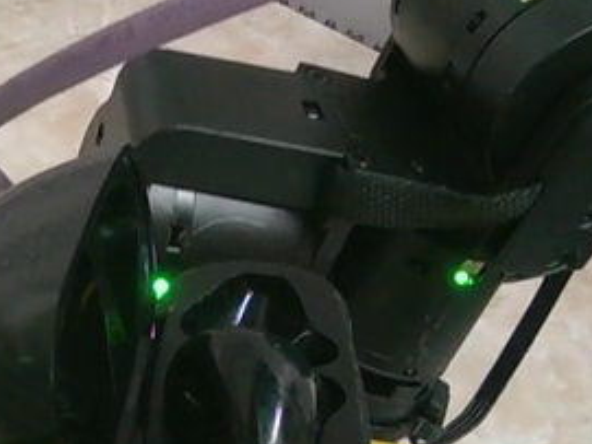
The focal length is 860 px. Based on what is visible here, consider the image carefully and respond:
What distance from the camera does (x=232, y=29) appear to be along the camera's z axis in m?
0.761

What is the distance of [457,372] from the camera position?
498mm

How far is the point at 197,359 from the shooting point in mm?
70

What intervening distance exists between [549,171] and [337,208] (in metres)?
0.050

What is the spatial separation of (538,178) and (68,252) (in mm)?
152

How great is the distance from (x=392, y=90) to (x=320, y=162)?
2.05 inches

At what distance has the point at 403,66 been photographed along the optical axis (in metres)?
0.255

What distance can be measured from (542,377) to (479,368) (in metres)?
0.040

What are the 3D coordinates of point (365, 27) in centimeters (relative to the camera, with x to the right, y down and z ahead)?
(7.0, -19.9, 87.6)

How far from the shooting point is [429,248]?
0.230 meters

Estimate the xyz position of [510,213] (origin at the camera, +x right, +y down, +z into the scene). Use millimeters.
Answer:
(50, -2, 205)

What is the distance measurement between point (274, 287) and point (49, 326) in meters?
0.035

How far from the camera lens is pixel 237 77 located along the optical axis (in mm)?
219

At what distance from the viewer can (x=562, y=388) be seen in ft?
1.679

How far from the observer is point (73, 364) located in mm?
66

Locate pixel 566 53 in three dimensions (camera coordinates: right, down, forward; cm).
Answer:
(5.8, -3.6, 18.8)

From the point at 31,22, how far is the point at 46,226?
0.663 meters

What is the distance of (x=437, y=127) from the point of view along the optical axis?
0.780 feet
